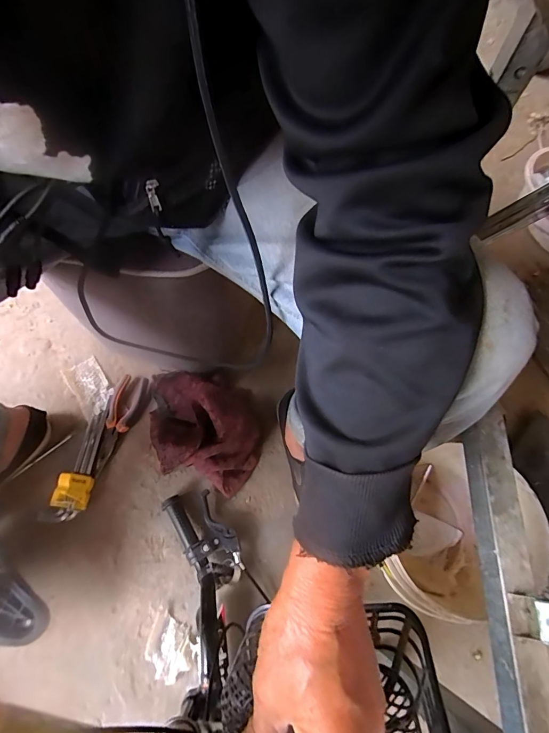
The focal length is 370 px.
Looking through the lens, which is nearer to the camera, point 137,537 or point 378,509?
point 378,509

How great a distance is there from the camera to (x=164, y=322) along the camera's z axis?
522 millimetres

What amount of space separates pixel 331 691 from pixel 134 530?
1.650 ft

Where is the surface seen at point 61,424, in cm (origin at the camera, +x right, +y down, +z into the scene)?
(-38.3, 10.4, 67.4)

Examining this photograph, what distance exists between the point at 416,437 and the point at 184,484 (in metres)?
0.52

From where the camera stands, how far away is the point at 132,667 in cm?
54.0

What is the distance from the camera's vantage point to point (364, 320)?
20.1 centimetres

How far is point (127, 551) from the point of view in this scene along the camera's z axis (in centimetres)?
60.5

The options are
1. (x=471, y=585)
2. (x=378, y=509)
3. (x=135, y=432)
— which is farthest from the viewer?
(x=135, y=432)

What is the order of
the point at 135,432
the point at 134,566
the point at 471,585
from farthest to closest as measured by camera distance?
the point at 135,432 → the point at 134,566 → the point at 471,585

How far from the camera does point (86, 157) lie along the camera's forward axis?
22.7cm

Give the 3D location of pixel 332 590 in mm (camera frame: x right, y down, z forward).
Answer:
(34, 130, 218)

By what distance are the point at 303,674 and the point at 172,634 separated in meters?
0.45

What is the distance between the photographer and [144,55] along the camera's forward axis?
0.561 ft

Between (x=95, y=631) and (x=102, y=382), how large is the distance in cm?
40.0

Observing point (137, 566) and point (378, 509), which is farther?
point (137, 566)

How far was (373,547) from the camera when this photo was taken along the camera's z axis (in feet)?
0.71

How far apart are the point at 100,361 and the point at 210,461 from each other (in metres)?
0.30

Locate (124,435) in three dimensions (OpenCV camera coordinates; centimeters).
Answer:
(-26.9, 12.4, 67.4)

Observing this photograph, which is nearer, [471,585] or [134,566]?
[471,585]

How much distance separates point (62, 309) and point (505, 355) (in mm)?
804

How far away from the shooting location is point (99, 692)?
52.2 cm

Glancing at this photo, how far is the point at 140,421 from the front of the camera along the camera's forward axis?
678 millimetres
